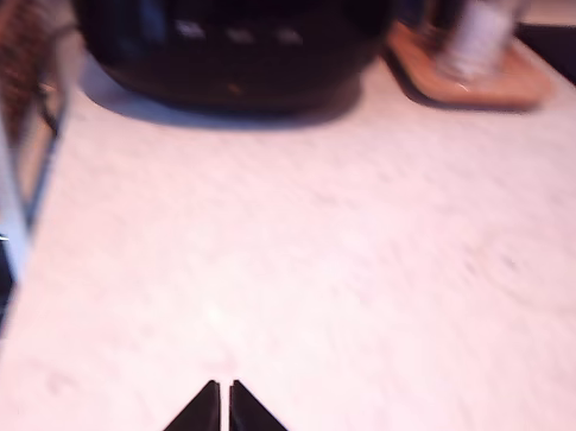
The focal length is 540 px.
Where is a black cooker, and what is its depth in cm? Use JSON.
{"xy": [233, 51], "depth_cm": 34.6}
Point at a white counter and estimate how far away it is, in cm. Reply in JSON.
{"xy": [303, 293], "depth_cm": 28.2}
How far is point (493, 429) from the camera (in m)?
0.23
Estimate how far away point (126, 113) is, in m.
0.41
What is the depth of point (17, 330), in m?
0.26
